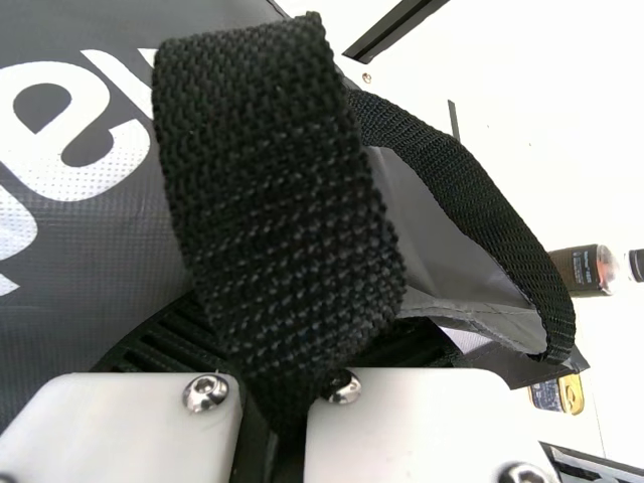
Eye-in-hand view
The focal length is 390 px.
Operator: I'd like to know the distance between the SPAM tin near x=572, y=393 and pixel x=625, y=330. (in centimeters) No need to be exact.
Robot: 19 cm.
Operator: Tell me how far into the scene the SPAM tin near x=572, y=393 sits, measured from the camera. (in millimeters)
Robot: 509 mm.
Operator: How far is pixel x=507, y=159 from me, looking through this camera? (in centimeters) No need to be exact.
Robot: 62 cm.
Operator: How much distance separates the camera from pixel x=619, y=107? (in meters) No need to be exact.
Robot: 0.60 m.
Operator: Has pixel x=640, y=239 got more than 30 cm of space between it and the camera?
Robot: Yes.
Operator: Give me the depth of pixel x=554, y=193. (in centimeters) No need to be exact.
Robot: 70 cm.
